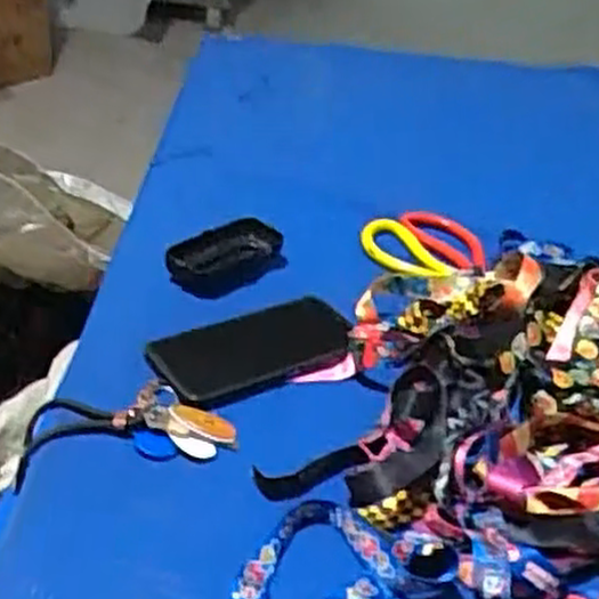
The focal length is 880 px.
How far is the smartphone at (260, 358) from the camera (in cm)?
68.1
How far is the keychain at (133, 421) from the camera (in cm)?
59.1
